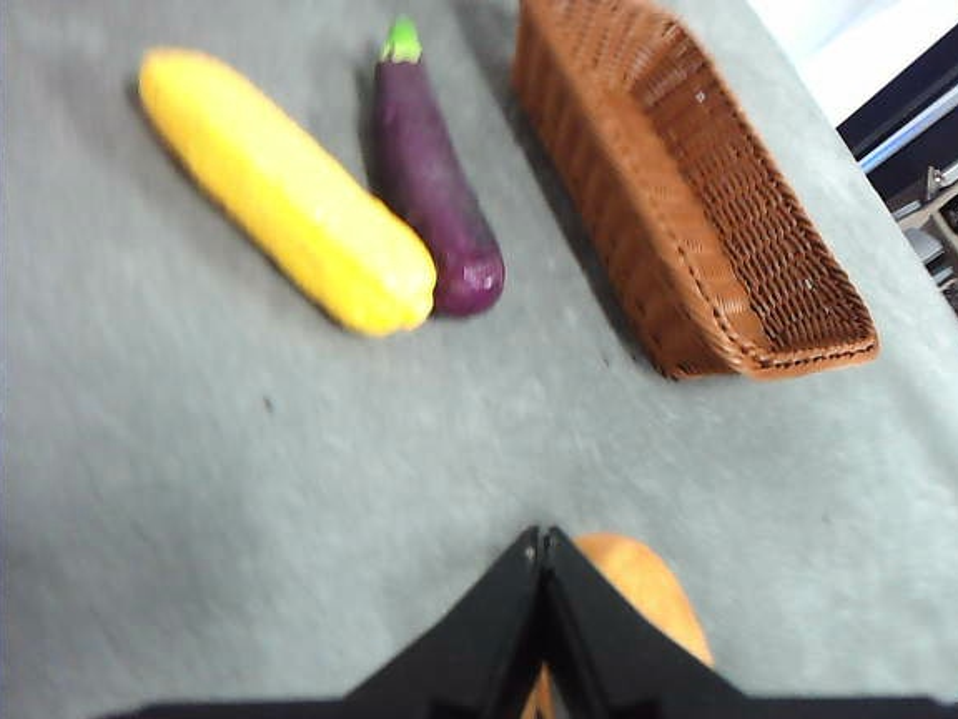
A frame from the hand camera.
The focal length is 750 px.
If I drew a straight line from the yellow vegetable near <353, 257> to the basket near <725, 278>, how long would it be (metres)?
0.311 metres
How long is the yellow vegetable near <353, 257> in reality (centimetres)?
13.8 centimetres
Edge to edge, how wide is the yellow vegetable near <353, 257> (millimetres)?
43 millimetres
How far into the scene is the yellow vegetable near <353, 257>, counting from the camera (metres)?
0.277 metres
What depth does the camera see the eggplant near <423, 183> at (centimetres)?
32.7 centimetres
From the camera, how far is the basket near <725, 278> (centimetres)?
51.7 centimetres
